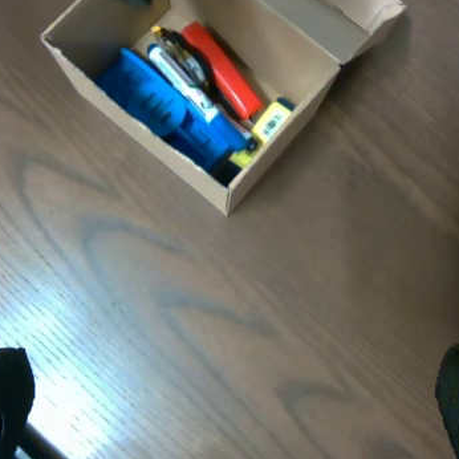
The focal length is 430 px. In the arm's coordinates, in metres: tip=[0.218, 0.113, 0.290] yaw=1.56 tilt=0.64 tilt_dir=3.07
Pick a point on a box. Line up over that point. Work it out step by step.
Box: at (292, 28)
Spot straight below the gripper: (217, 328)
Error right in the picture ≈ 0.054 m
Error up in the picture ≈ 0.231 m
Picture right, in the arm's axes = (cos(yaw), sin(yaw)) = (cos(1.56), sin(1.56)) = (0.011, 1.000)
Picture up, in the arm's axes = (-sin(yaw), cos(yaw)) = (-1.000, 0.011)
Move = error right × picture right + error up × picture up = 0.054 × (0.011, 1.000) + 0.231 × (-1.000, 0.011) = (-0.230, 0.057) m
New position = tip + move = (0.218, 0.113) + (-0.230, 0.057) = (-0.012, 0.170) m
Distance to move = √((-0.230)² + 0.057²) = 0.237 m
Already lined up (within 0.02 m)? 0.237 ≥ 0.02, so no
